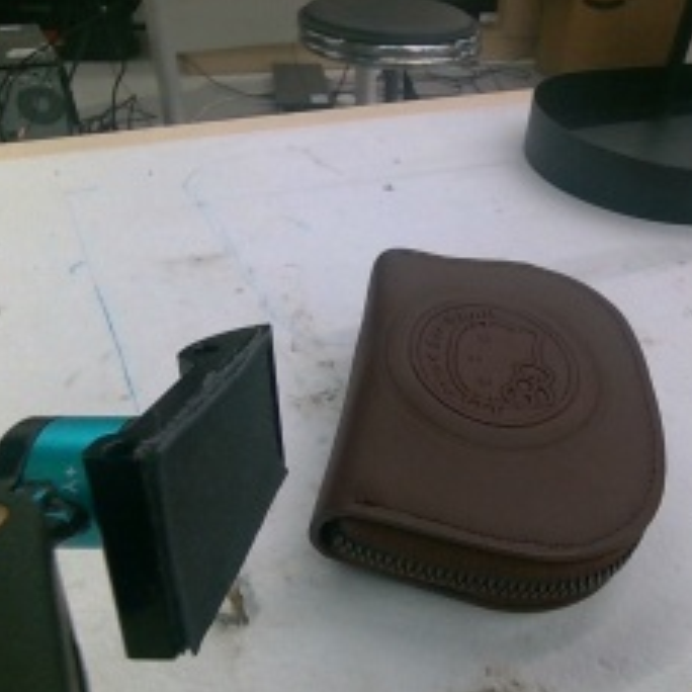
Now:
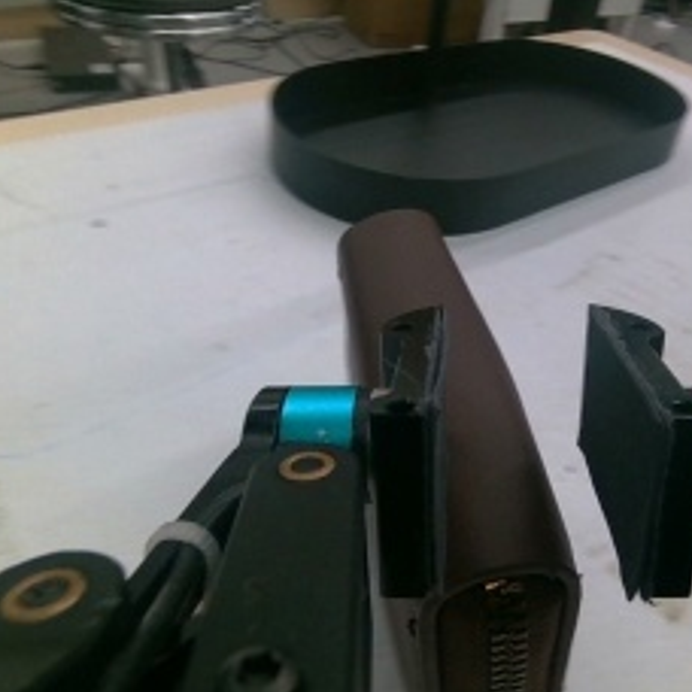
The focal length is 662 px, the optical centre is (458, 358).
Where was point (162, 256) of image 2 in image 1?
[443, 216]
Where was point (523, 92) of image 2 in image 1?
out of view
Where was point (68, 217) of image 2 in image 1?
[366, 181]
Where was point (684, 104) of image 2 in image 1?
out of view
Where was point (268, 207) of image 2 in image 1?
[526, 188]
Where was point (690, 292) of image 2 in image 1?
out of view
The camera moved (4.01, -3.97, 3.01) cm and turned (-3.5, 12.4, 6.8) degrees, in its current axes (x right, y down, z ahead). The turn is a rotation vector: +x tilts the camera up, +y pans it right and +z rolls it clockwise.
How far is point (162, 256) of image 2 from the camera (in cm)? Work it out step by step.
In image 1: (443, 216)
Lens distortion: small
Without the rotation = (443, 216) rotated by (3.5, -12.4, -6.8) degrees = (275, 179)
Shift in x = 275 - 162 = 113 px
Pixels from centre = 275 - 458 = -183 px
Depth = (focal length * move right - pixels from centre * move ahead) / shift = (662 * 4.01 - (-183) * 3.01) / 113 = (2654.62 - (-550.83)) / 113 = 3205.45 / 113 = 28.4 cm
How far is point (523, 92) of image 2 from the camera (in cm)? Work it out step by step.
In image 1: out of view, so can't triangulate
Depth by eye ~ 49.4 cm
